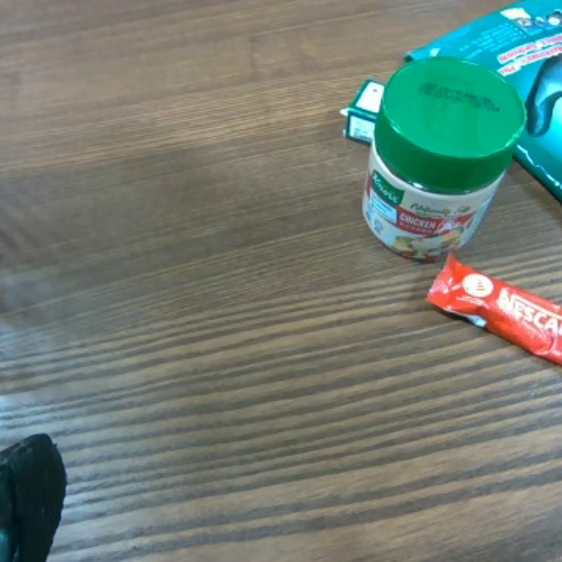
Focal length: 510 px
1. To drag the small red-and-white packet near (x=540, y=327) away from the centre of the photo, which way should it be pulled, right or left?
right
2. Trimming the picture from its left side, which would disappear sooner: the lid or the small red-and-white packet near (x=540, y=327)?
the lid
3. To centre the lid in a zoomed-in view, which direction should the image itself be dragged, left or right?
left
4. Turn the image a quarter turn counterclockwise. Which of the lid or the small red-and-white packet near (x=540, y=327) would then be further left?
the lid
